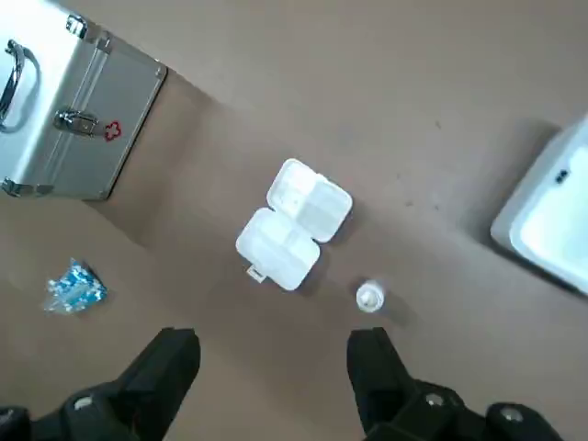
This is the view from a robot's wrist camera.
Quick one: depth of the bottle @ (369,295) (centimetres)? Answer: Approximately 42.7 centimetres.
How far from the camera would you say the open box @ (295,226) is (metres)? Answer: Approximately 0.485 metres.
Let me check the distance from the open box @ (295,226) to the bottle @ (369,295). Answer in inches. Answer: Approximately 5.3 inches.
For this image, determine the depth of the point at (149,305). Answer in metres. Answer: Approximately 0.584 metres.
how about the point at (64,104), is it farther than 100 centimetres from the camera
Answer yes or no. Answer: No.
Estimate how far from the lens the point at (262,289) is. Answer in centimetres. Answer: Approximately 51.8 centimetres.
